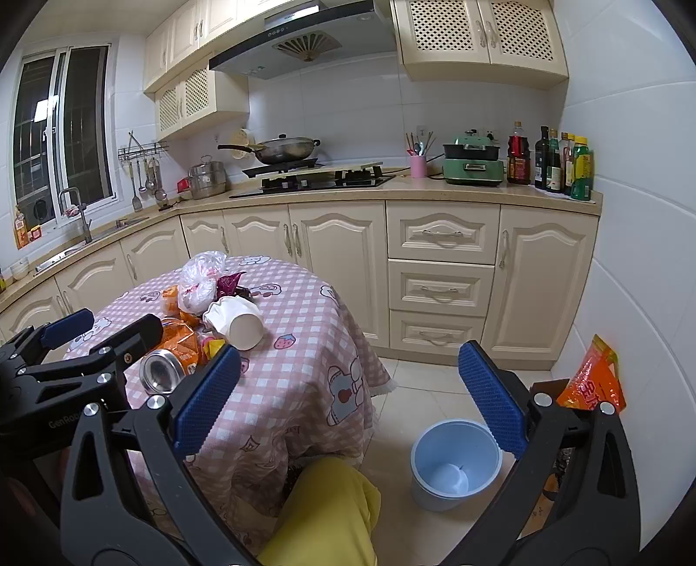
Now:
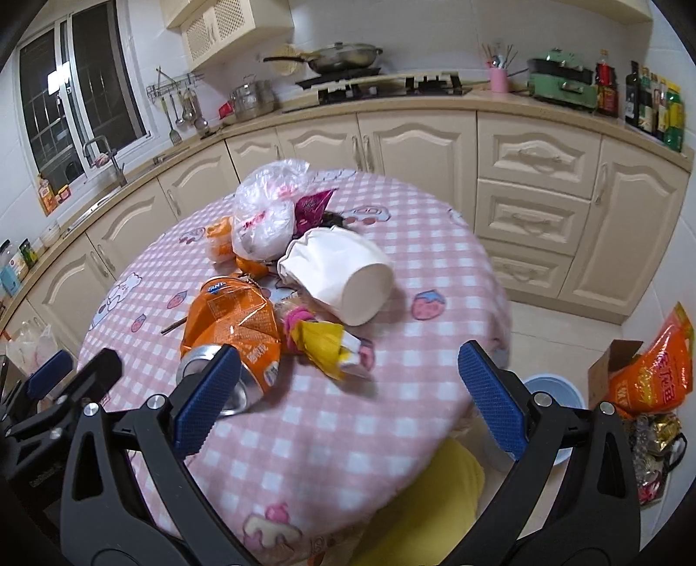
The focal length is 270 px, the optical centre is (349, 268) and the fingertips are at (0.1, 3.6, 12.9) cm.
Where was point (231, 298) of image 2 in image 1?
[174, 330]
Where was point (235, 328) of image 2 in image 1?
[175, 344]
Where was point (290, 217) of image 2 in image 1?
[213, 289]
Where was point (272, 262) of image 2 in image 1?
[200, 315]
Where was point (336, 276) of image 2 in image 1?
[229, 321]
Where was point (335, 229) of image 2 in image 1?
[236, 297]
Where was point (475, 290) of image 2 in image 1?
[317, 334]
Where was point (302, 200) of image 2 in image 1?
[222, 278]
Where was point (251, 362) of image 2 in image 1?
[182, 362]
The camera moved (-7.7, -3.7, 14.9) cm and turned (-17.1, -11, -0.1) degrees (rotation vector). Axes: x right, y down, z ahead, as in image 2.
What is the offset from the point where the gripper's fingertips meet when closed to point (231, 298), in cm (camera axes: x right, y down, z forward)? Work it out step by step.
In image 1: (174, 330)
Lens distortion: too large to triangulate
Estimated depth ≈ 18.4 cm
Right of the camera ≈ -8.7 cm
Down from the camera ≈ 2.3 cm
Offset = (right, down, depth) - fingertips = (-8.7, 2.3, 18.4) - (0.1, 3.6, 12.9) = (-8.8, -1.3, 5.5) cm
Would closing now pinch that exact spot? no
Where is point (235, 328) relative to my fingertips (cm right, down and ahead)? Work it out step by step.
In image 1: (175, 344)
Lens distortion: too large to triangulate
Estimated depth ≈ 16.9 cm
Right of the camera ≈ -7.8 cm
Down from the camera ≈ 4.1 cm
Offset = (right, down, depth) - fingertips = (-7.8, 4.1, 16.9) - (0.1, 3.6, 12.9) = (-7.9, 0.5, 4.0) cm
Would closing now pinch that exact spot? no
